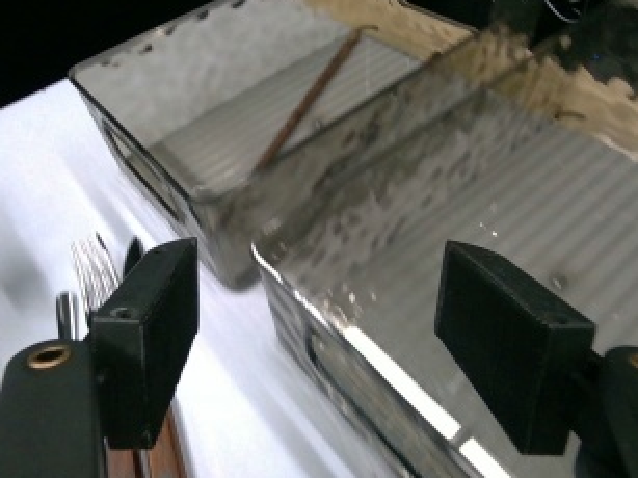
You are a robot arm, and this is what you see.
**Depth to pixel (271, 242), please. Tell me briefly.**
It's 17.7 cm away.

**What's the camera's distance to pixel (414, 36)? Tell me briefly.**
Estimated at 37.5 cm.

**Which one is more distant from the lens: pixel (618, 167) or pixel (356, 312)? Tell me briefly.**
Pixel (618, 167), by depth.

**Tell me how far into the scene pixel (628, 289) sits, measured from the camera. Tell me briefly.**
Around 24.0 cm.

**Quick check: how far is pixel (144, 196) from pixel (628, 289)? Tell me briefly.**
That's roughly 27.9 cm.

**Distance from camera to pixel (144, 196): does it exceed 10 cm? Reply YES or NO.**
YES.

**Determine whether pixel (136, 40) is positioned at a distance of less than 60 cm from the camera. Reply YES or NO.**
YES.

